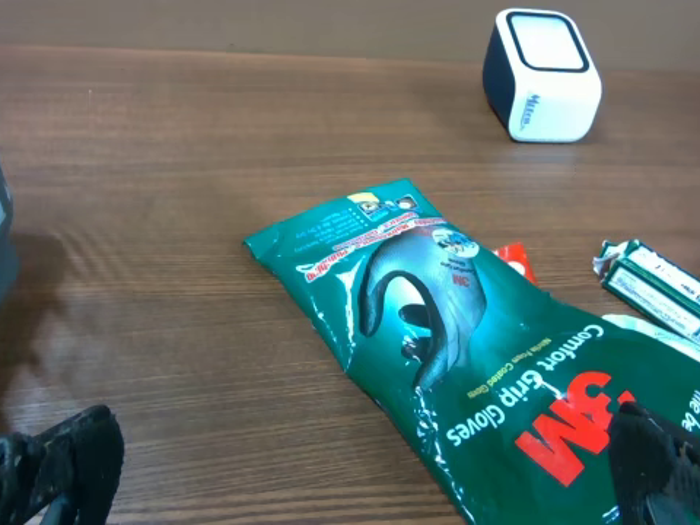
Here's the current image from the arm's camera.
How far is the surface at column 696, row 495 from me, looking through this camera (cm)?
Roughly 6.6 cm.

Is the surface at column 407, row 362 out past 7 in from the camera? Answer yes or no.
yes

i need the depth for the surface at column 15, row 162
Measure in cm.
That's 38.8 cm.

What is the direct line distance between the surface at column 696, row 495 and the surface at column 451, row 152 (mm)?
Best guess: 402 mm.

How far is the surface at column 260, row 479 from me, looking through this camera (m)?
Close to 0.224 m.

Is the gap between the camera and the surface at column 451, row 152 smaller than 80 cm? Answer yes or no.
yes

